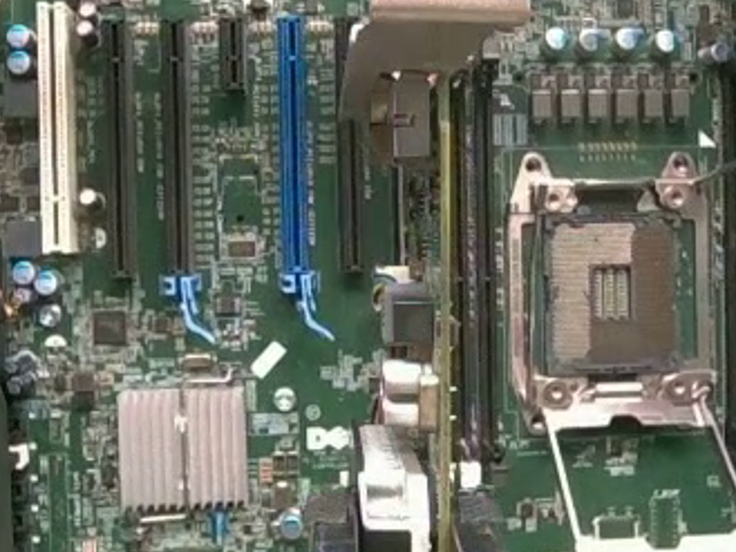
**Question:** Based on this photo, what's the distance between the green motherboard @ (218, 220) and the small ribbed silver block @ (182, 445), in cm? No need to be exact. Leave out the unit.
**Answer:** 8

**Question:** Find out if the small ribbed silver block @ (182, 445) is farther than 18 cm from the camera
(yes/no)
**Answer:** yes

**Question:** How far is the square metal socket @ (609, 282) from where the picture was taken, in cm? No need to be exact. Leave out the unit.
**Answer:** 33

**Question:** How far does the green motherboard @ (218, 220) lie from the point of view of this shot, in cm? No need to be exact. Leave out the unit.
**Answer:** 31

**Question:** Distance of the point at (63, 468) from the lens, in cm? No need to be exact. Leave out the unit.
**Answer:** 31

**Question:** Please tell me the depth of the point at (209, 302) as seen from the camera. Answer in cm. No need to be exact. Leave out the unit.
**Answer:** 31

**Question:** how about the point at (280, 465), is it farther than 67 cm from the camera
(yes/no)
**Answer:** no

